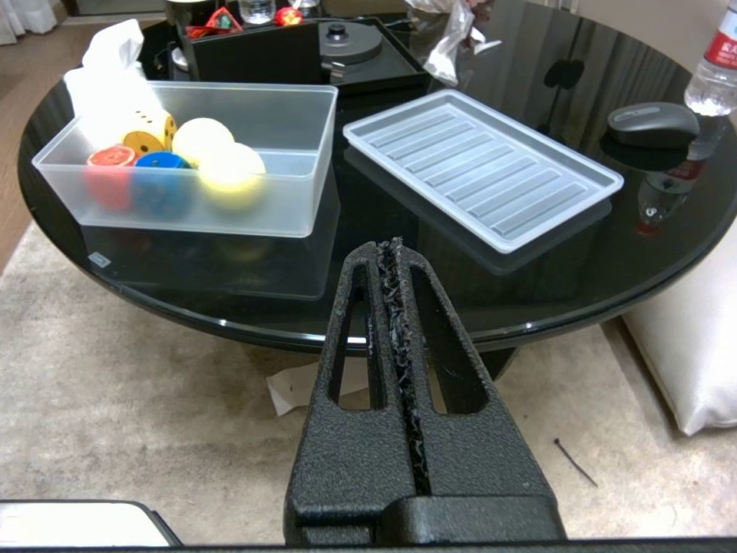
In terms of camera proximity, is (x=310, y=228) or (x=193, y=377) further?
(x=193, y=377)

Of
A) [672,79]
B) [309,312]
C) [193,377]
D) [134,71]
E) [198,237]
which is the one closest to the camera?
[309,312]

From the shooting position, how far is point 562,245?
1.542ft

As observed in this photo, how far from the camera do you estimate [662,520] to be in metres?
0.687

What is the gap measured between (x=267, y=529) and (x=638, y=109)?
690 mm

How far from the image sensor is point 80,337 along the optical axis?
2.871 ft

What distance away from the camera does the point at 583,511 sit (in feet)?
2.263

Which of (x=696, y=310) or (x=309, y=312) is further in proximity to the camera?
(x=696, y=310)

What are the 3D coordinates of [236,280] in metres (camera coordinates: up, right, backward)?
(-0.003, -0.116, -0.431)

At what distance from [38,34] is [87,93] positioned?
176.9 centimetres

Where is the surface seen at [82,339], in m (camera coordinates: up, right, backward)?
(-0.113, -0.519, -0.872)

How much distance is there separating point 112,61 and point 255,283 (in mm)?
349

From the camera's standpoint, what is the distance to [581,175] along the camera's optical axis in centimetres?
53.2

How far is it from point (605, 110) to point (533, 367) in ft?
1.368

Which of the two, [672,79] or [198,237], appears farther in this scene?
[672,79]

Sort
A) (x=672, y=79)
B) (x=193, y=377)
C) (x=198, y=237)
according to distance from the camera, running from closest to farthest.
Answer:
(x=198, y=237) → (x=672, y=79) → (x=193, y=377)

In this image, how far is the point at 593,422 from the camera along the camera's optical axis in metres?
0.784

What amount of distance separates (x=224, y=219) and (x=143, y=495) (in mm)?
471

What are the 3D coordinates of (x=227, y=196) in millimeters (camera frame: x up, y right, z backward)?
(71, -125, -434)

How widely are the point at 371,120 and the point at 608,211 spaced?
10.75 inches

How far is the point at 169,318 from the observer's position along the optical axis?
0.412 m

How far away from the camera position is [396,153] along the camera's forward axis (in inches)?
22.18

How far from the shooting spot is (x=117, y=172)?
0.423 meters
